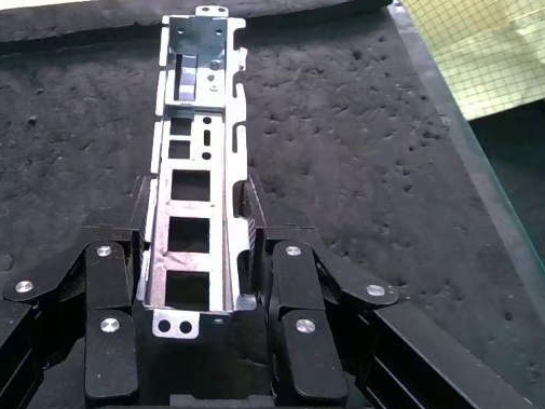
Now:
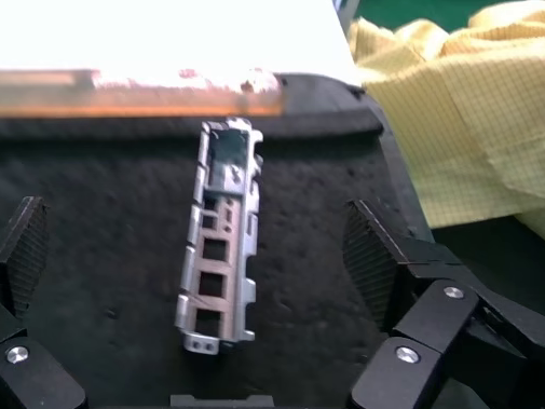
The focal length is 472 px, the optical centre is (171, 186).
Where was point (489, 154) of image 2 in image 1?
[518, 23]
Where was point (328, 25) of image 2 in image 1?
out of view
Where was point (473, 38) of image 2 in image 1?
out of view
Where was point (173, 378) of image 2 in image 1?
[142, 363]
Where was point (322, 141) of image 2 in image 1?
[314, 19]
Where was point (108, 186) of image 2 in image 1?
[27, 105]
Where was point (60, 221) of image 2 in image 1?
out of view
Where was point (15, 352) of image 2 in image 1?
on the gripper
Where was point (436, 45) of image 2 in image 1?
out of view
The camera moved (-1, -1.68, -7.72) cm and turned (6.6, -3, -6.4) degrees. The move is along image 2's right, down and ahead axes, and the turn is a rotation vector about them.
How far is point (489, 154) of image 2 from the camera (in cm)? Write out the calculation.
In image 1: (518, 23)
Lens distortion: small
With the camera's turn undone = (518, 23) rotated by (-6.6, 3, 6.4) degrees = (560, 117)
Shift in x = 560 - 489 = 71 px
Pixels from centre = 560 - 171 = 389 px
Depth = (focal length × move right - pixels from centre × move ahead) / shift = (472 × (-1) - 389 × (-7.72)) / 71 = (-472 - (-3003.08)) / 71 = 2531.08 / 71 = 35.6 cm
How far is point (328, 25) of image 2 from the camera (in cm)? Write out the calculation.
In image 1: out of view, so can't triangulate
Depth ≈ 41.9 cm
